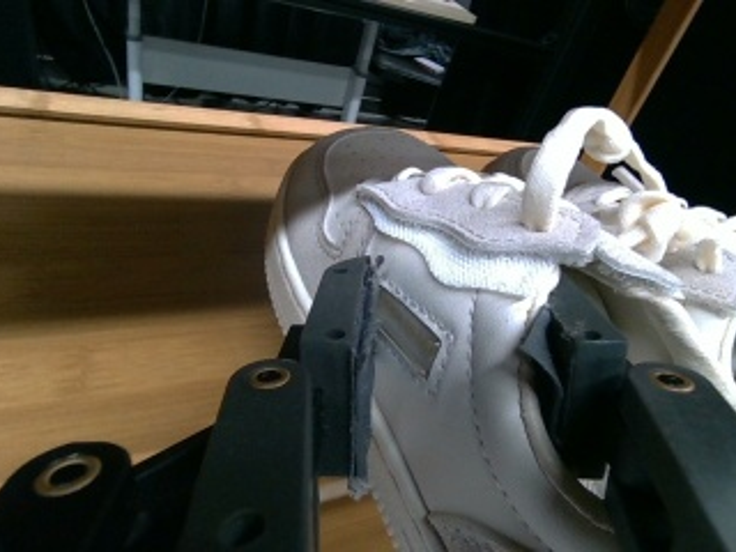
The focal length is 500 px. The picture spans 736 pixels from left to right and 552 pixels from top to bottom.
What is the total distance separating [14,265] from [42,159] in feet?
0.227

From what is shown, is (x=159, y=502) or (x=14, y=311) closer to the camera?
(x=159, y=502)

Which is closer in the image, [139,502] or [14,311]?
[139,502]

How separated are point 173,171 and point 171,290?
3.21 inches

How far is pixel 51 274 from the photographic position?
0.173 meters

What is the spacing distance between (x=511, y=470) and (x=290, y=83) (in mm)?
1981

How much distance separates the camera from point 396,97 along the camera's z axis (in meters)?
2.316

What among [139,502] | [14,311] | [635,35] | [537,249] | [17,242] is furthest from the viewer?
[635,35]

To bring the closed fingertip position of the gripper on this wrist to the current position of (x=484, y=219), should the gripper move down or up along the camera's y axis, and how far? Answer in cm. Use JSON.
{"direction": "up", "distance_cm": 2.0}

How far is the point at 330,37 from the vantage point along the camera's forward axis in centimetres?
205.6

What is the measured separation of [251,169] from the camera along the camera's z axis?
0.258 meters

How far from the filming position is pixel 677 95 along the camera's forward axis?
3.538 feet

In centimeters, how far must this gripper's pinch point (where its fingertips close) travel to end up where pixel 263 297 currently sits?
9.5

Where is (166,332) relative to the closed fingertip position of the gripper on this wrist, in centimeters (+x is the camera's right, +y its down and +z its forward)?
(-8.2, 1.1, 5.4)

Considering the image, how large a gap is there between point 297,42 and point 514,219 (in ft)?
7.496

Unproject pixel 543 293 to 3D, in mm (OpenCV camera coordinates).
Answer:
(33, 3, 91)

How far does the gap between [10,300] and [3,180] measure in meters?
0.069

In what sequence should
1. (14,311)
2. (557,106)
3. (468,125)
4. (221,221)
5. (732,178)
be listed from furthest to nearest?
(468,125)
(557,106)
(732,178)
(221,221)
(14,311)

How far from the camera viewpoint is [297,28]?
83.30 inches

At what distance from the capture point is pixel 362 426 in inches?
3.22

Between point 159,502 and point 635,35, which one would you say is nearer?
point 159,502

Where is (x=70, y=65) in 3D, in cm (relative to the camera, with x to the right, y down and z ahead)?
(-104.6, -74.2, 181.9)

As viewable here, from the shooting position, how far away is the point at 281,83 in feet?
6.147

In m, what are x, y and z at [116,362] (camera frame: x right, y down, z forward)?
(-0.075, 0.026, 0.153)

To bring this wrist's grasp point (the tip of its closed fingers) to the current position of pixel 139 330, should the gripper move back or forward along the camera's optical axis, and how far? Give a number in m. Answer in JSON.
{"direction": "forward", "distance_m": 0.052}

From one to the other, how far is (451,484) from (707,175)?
1245mm

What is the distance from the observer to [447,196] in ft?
0.400
